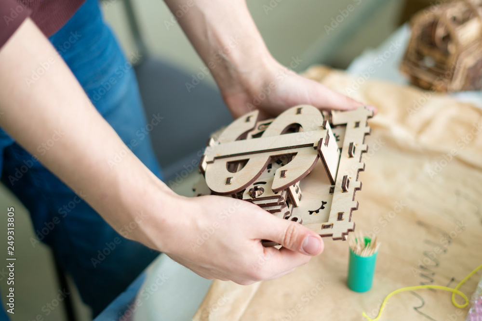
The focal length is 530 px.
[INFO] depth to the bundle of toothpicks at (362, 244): 51.6 centimetres
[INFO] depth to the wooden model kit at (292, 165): 47.7 centimetres
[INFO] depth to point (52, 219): 62.5 centimetres
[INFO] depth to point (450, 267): 53.9 centimetres
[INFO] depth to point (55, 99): 40.7 centimetres
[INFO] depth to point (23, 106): 39.7 centimetres
